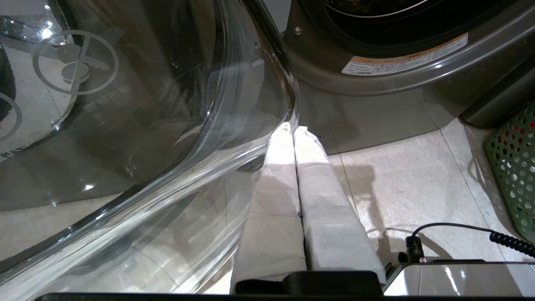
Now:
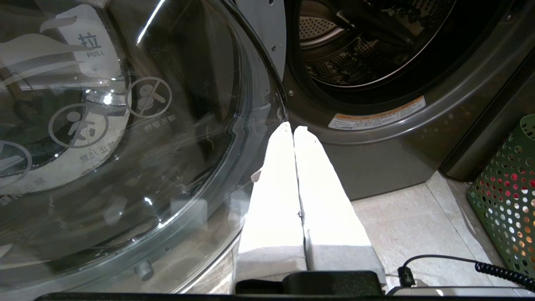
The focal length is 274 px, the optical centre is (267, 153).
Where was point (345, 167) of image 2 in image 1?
[356, 117]
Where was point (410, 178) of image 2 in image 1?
[425, 126]
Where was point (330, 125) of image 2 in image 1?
[344, 70]
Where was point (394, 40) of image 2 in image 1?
out of view
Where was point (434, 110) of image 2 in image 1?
[477, 50]
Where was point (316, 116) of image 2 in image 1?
[327, 60]
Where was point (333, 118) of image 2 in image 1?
[349, 62]
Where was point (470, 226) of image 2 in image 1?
[482, 178]
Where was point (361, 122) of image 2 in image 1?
[382, 66]
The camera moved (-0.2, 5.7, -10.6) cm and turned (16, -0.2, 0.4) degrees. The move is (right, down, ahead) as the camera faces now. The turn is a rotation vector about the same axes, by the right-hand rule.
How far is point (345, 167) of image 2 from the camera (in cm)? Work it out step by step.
In image 1: (356, 117)
Lens distortion: small
Without the rotation = (356, 117) rotated by (-16, 0.2, -0.4) degrees = (357, 193)
Shift in y = 193 - 167 = 26 px
Pixels from centre = 193 - 153 = 40 px
Depth = (focal length × move down - pixels from centre × move ahead) / shift = (274 × 5.7 - 40 × (-10.6)) / 26 = (1561.8 - (-424)) / 26 = 1985.8 / 26 = 76.4 cm
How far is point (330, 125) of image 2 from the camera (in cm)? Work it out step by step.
In image 1: (344, 70)
Lens distortion: small
Without the rotation = (344, 70) rotated by (-16, 0.2, -0.4) degrees = (341, 148)
Shift in y = 148 - 125 = 23 px
Pixels from centre = 148 - 153 = -5 px
Depth = (focal length × move down - pixels from centre × move ahead) / shift = (274 × 5.7 - (-5) × (-10.6)) / 23 = (1561.8 - 53) / 23 = 1508.8 / 23 = 65.6 cm
